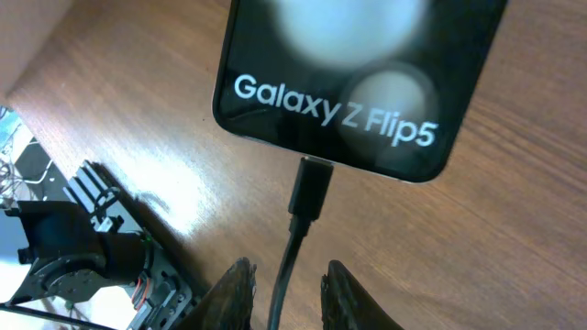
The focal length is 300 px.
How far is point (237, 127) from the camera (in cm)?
8.9
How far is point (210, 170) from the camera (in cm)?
40.8
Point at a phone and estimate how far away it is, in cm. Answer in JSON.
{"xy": [349, 73], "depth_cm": 8.1}
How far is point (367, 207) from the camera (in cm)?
32.5
